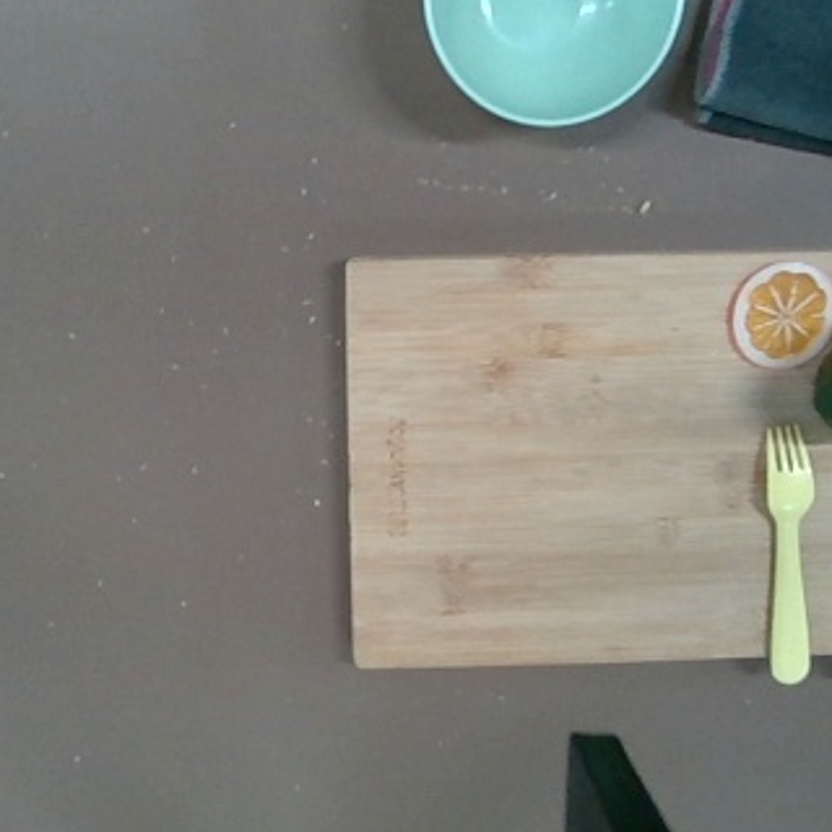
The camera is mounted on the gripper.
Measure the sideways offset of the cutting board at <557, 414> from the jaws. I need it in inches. right 5.1 in
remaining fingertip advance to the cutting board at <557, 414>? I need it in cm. 38.6 cm
